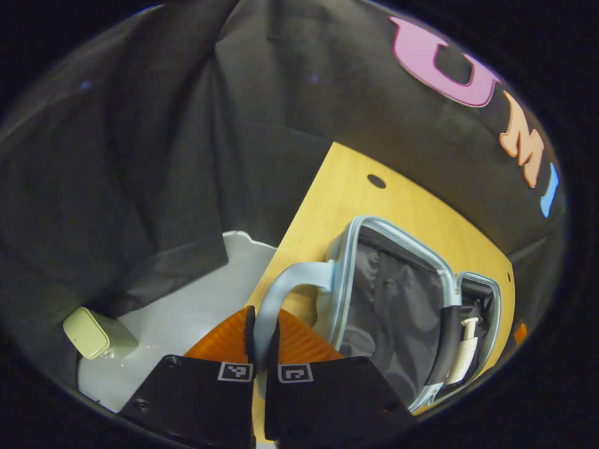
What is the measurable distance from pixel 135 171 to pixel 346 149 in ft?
1.856

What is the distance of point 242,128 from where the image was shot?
1.680 feet

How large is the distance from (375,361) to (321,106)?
60.3 centimetres

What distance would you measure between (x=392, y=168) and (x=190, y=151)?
0.585 meters

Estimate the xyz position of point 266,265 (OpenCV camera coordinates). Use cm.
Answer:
(-16.6, 24.0, 98.5)

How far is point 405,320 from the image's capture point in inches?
8.02

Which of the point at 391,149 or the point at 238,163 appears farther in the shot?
the point at 238,163

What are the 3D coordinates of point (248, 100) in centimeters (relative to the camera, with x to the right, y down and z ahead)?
(-12.2, -39.1, 43.6)

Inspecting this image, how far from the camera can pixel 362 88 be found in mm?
374

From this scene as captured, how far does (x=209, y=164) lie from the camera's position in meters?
0.534

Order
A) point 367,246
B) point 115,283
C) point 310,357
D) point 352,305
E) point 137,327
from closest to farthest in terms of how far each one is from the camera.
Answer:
point 310,357 → point 352,305 → point 367,246 → point 115,283 → point 137,327

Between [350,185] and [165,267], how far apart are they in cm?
71.6

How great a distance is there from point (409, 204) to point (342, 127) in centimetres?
29.4

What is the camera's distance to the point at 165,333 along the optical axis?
0.590 metres

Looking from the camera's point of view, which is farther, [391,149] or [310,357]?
[391,149]

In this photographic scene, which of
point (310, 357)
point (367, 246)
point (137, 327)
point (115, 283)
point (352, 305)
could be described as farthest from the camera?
point (137, 327)

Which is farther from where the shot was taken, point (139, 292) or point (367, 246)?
point (139, 292)

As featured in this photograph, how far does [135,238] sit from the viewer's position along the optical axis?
1.428ft

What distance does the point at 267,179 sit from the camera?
68.9 centimetres

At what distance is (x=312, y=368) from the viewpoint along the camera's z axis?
62mm

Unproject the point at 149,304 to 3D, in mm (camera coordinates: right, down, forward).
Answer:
(-650, 408, 634)

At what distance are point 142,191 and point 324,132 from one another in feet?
1.749

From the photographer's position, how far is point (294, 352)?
0.081 m
